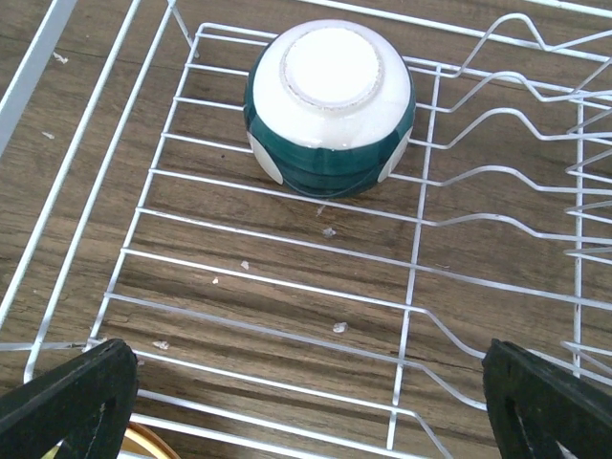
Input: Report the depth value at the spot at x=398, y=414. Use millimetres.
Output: Maybe 239 millimetres.
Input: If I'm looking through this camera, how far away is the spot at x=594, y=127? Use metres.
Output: I'd estimate 0.303 metres.
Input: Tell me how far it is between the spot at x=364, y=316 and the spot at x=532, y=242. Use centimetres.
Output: It comes to 13.8 centimetres.
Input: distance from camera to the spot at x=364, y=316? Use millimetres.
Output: I'd say 255 millimetres.
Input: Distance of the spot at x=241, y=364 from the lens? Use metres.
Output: Somewhere near 0.243 metres.
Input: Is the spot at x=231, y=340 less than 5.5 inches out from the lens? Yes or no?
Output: no
